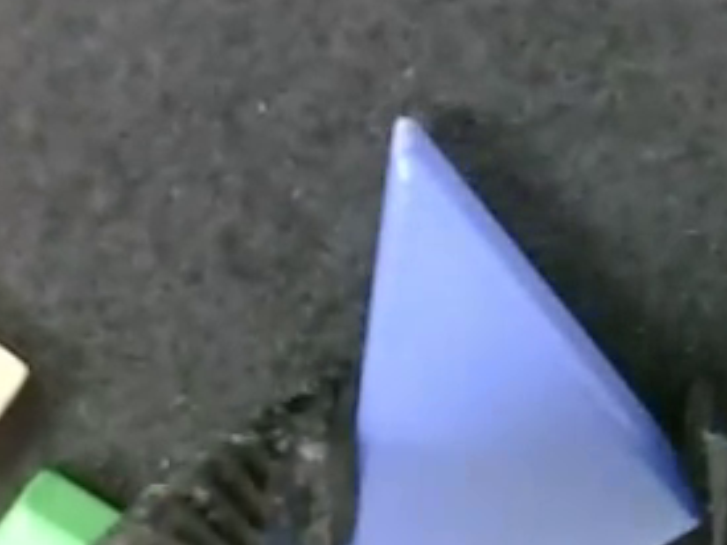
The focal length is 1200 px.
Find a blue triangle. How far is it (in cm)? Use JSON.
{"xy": [522, 480], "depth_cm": 11.1}
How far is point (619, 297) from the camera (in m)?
0.11
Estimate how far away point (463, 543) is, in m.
0.11
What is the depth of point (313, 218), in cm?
11.0
